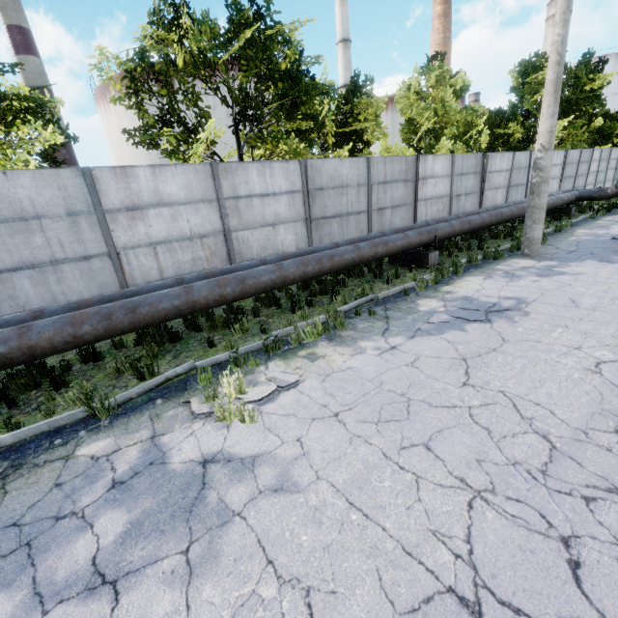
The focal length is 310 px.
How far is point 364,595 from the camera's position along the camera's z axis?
215 cm

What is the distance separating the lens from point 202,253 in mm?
8641

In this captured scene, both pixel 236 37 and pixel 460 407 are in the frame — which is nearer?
pixel 460 407

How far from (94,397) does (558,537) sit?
5933 mm

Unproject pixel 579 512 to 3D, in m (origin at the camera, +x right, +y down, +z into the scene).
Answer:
(2.20, 1.65, 2.51)

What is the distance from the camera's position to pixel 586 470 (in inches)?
112

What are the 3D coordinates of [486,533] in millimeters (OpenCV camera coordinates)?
(1397, 1770, 2436)

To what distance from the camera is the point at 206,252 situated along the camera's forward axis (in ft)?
28.5

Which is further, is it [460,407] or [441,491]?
[460,407]

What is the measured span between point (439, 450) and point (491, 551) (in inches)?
38.6

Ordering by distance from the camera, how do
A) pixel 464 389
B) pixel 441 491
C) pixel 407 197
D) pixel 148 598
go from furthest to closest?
pixel 407 197 → pixel 464 389 → pixel 441 491 → pixel 148 598

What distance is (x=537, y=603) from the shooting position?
201cm

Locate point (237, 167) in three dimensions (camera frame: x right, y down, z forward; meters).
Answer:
(-2.02, -3.98, 8.70)

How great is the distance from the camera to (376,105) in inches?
527

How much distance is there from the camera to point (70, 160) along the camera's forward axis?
51000 millimetres

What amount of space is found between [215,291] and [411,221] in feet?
34.6

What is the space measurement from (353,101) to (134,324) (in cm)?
1398

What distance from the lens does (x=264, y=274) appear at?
6562mm

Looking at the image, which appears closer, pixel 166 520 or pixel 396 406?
pixel 166 520

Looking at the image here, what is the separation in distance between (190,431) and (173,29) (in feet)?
36.4

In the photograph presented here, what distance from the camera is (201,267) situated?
28.6ft

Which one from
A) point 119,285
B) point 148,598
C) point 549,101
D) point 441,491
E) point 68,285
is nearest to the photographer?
point 148,598

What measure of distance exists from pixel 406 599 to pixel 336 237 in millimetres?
10296
